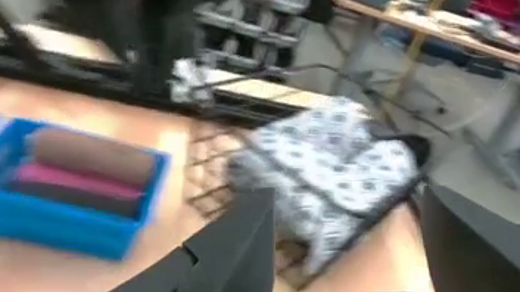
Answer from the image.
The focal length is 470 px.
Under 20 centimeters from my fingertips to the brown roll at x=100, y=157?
nope

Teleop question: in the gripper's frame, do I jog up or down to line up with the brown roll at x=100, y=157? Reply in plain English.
You'd move down.

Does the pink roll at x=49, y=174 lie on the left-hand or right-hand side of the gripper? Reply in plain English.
That's left.

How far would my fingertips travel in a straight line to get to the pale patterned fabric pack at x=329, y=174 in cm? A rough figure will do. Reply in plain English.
42 centimeters, roughly.

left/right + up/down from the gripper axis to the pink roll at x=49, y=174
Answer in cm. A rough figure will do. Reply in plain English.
Move the gripper 24 centimeters to the left and 14 centimeters down.

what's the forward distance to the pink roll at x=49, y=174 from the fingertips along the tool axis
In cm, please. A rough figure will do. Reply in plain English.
Looks like 28 centimeters.

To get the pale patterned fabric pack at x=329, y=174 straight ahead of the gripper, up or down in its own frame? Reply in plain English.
The gripper should go down.

